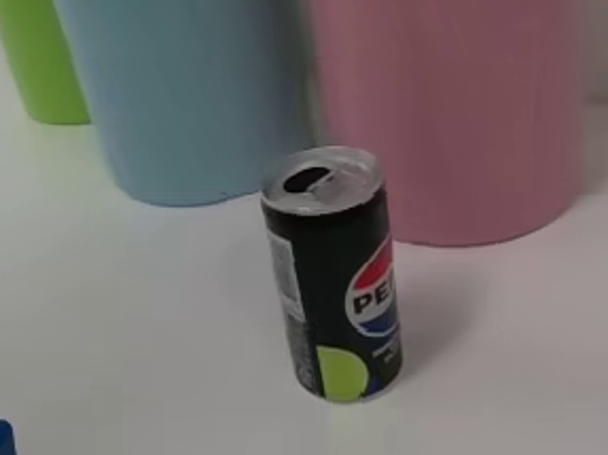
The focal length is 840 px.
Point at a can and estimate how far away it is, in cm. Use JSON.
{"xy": [331, 274], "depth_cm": 33.7}
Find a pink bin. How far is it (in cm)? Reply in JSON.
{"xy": [439, 9], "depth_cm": 39.5}
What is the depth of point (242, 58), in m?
0.504
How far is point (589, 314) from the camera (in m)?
0.405
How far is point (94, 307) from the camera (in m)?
0.458
